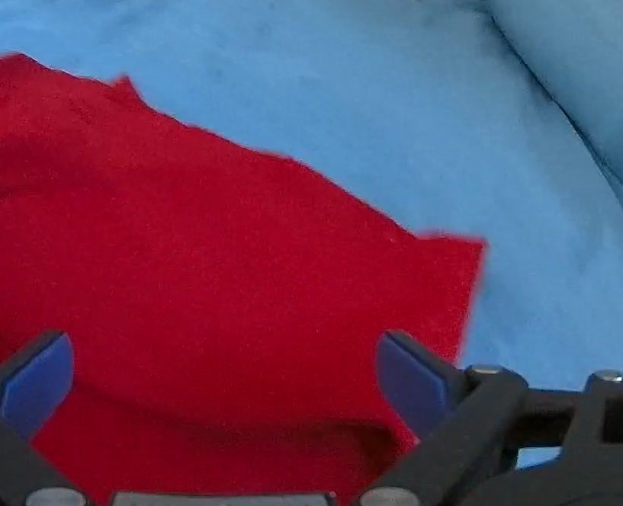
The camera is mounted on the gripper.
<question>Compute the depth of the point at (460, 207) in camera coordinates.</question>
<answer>Around 395 mm</answer>
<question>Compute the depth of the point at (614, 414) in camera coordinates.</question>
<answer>Around 83 mm</answer>
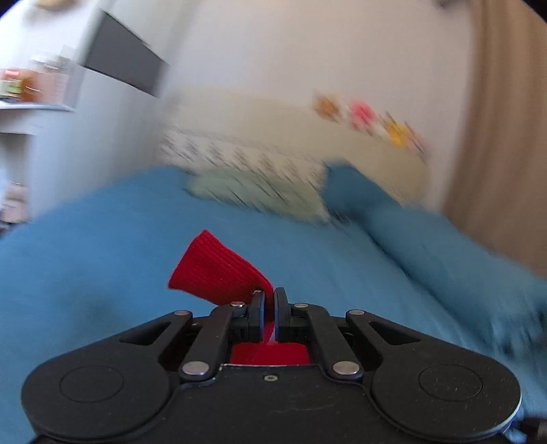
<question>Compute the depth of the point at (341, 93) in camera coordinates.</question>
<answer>Around 1410 mm</answer>
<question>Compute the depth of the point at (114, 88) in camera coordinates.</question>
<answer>Around 833 mm</answer>
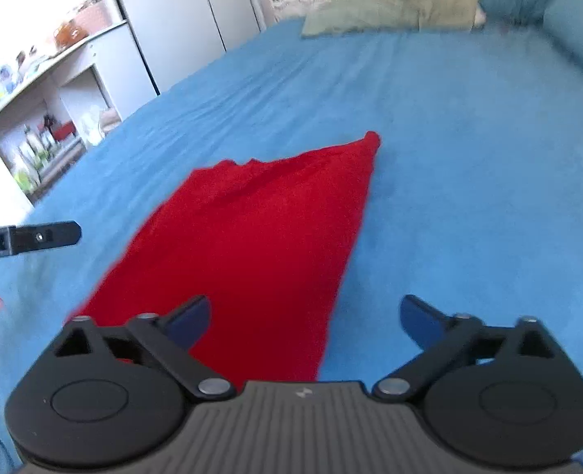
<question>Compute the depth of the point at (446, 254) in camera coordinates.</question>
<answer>Around 231 mm</answer>
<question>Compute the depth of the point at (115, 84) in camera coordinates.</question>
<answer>Around 761 mm</answer>
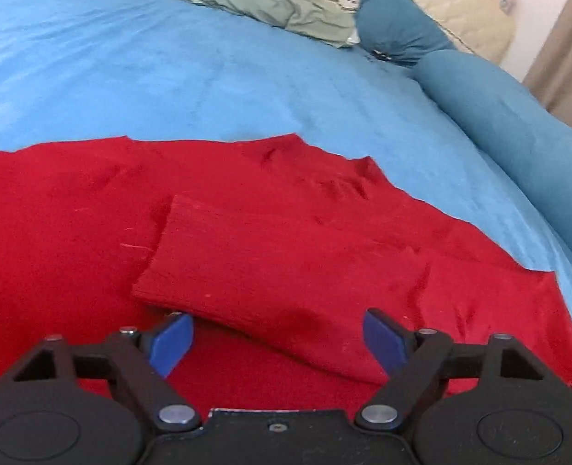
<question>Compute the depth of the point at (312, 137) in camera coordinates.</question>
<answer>Around 340 mm</answer>
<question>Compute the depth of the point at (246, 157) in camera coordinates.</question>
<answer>Around 253 mm</answer>
